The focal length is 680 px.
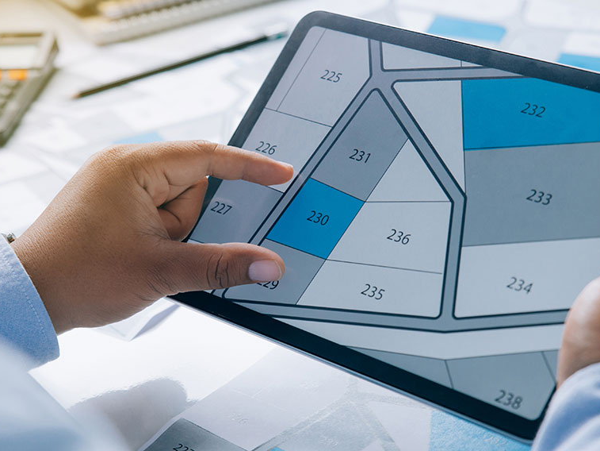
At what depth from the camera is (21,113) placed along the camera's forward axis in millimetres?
891

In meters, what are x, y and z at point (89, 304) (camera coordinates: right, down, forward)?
(-0.17, 0.06, 0.55)

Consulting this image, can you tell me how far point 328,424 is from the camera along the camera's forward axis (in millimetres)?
508

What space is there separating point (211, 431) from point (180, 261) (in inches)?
5.2

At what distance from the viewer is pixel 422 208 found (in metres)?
0.52

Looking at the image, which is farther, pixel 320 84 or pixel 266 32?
pixel 266 32

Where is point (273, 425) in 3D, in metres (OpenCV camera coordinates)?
(-0.02, 0.15, 0.51)

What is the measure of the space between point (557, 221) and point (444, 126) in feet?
0.38

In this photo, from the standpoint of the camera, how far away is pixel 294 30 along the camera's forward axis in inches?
24.6

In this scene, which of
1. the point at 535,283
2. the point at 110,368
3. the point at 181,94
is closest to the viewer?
the point at 535,283

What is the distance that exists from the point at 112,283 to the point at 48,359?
0.08 m

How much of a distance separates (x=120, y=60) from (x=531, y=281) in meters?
0.74

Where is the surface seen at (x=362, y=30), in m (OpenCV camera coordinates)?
(0.05, -0.17, 0.60)

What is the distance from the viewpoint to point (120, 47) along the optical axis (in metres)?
1.04

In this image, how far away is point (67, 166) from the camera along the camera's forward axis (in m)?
0.81

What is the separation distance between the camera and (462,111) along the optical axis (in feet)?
1.76

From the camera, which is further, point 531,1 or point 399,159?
point 531,1

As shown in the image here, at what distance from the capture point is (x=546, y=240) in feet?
1.57

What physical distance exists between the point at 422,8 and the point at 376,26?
0.49m

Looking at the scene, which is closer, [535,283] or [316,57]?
[535,283]

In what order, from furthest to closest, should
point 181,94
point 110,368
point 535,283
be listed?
1. point 181,94
2. point 110,368
3. point 535,283

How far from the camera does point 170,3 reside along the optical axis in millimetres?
1082

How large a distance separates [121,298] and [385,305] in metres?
0.22
